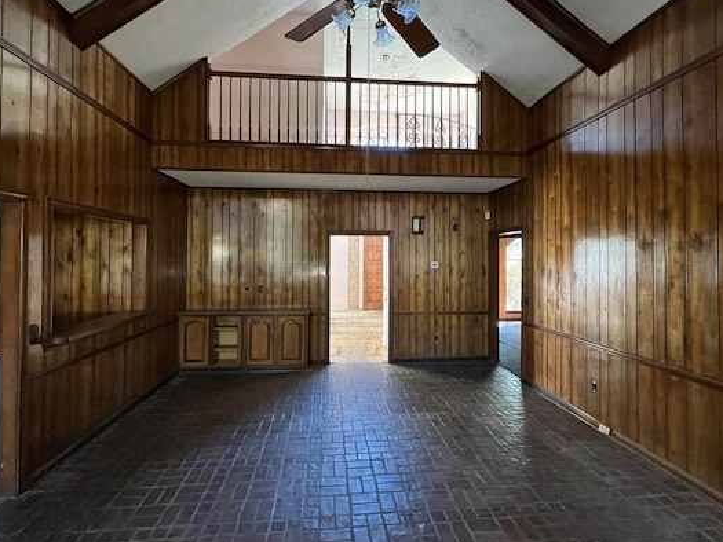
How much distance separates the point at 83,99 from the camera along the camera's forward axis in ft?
10.8

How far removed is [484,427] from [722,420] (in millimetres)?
1750

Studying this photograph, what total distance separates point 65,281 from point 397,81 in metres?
4.35

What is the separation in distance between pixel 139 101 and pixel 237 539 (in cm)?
423

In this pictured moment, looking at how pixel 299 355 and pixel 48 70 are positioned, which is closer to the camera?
pixel 48 70

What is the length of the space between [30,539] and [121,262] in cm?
280

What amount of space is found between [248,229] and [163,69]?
232 centimetres

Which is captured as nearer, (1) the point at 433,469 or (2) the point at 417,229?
(1) the point at 433,469

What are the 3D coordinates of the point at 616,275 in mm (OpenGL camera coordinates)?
(2232, -35, -3676)

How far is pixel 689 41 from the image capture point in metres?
2.87

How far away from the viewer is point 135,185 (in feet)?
14.1

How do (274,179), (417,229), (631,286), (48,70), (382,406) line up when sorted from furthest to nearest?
(417,229) → (274,179) → (382,406) → (631,286) → (48,70)

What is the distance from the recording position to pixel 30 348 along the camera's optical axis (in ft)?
9.24

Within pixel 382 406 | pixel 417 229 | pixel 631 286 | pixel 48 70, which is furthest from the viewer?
pixel 417 229

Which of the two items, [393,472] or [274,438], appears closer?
[393,472]

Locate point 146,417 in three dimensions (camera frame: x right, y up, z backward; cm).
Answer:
(-212, -143, -413)

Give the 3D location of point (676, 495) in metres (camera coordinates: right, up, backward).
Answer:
(2.09, -1.49, -2.86)

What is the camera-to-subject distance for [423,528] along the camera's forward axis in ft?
8.14

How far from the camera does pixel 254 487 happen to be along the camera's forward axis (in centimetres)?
288

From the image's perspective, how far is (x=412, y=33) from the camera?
10.5 feet

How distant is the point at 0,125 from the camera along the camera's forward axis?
8.02 ft

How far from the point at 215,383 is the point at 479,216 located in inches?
177

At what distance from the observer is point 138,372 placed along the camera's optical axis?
14.8ft
